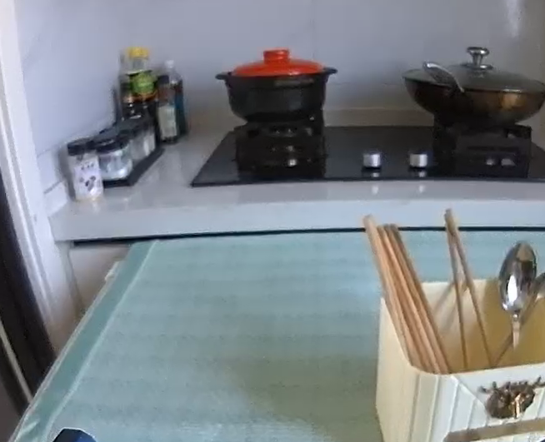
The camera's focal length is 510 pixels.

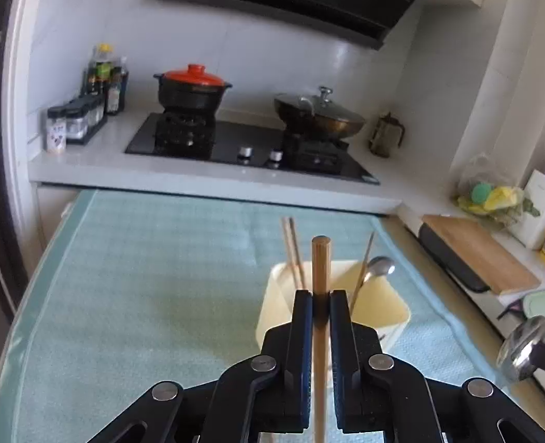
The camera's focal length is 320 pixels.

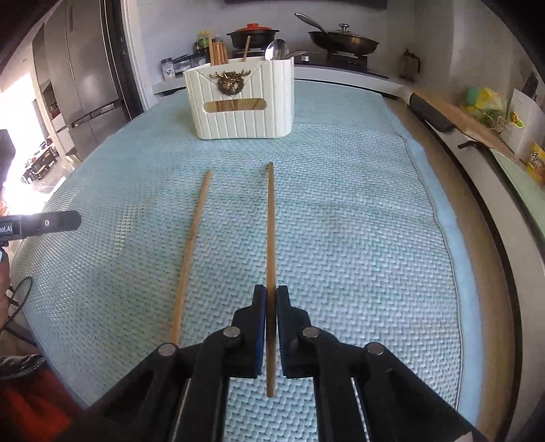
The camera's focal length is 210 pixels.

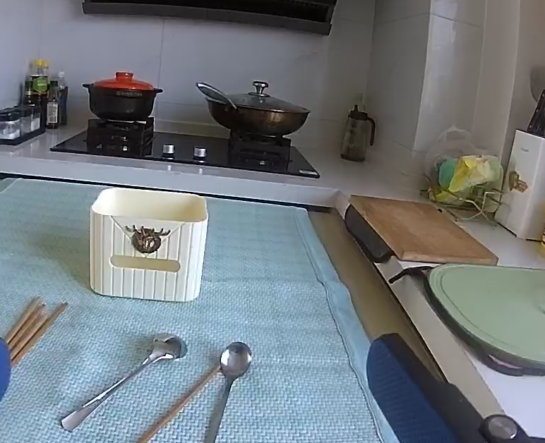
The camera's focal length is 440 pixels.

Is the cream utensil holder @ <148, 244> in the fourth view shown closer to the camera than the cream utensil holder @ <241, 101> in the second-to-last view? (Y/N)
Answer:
N.
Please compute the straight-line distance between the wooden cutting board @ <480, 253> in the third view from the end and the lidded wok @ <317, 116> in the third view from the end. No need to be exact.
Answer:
Approx. 58 centimeters.
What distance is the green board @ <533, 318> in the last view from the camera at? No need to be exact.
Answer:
Approx. 54 centimeters.
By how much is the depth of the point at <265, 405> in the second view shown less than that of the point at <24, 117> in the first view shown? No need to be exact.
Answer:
71 centimeters.
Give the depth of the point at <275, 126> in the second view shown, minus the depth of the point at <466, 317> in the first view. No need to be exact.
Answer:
83 centimeters.
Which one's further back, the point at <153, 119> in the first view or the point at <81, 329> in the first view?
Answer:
The point at <153, 119> in the first view.
